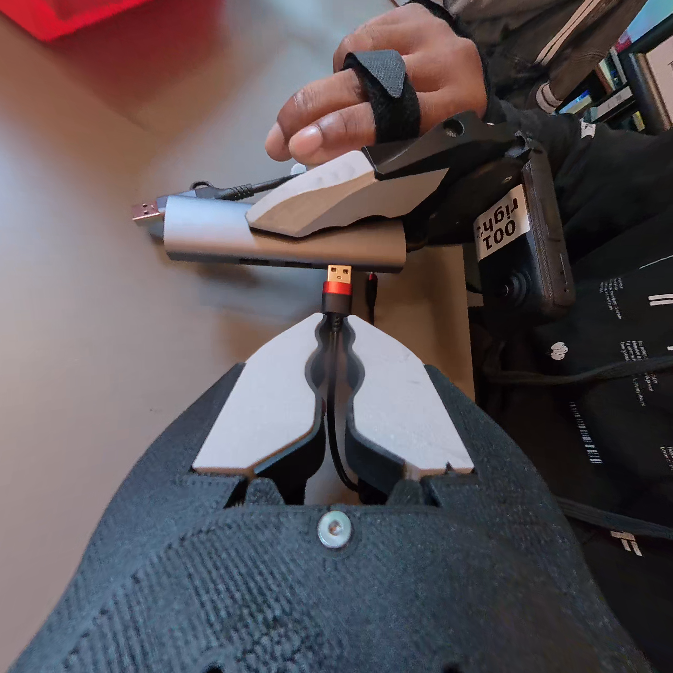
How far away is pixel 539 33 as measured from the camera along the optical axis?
63.7 centimetres

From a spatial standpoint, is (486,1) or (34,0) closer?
(34,0)

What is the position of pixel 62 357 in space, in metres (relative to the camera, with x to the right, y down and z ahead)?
(-0.117, 0.009, 0.120)

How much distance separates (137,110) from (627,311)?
15.22 inches

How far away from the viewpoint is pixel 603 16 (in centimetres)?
61.0

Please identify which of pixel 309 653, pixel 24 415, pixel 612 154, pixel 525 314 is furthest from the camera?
pixel 612 154

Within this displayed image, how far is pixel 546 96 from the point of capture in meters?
0.67

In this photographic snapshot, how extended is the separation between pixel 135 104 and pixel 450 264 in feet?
0.94

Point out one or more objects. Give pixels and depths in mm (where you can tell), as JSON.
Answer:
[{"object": "black USB cable", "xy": [333, 401]}, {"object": "gold plug", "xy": [340, 274], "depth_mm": 139}, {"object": "grey hub", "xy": [211, 233], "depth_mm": 120}, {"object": "loose USB plug", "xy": [145, 213], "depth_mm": 140}, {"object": "red bin", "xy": [65, 14], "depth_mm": 127}]

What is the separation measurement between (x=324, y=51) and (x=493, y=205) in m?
0.24

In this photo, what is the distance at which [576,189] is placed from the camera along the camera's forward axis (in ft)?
1.03

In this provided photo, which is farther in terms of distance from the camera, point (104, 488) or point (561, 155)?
point (561, 155)

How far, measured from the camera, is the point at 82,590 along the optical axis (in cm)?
4.6

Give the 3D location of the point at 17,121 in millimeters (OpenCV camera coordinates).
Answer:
(-149, -100, 132)

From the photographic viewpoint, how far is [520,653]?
0.04 m

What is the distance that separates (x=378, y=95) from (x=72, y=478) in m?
0.20

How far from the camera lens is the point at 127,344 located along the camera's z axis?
0.13 m

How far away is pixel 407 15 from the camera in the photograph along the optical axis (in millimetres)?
140
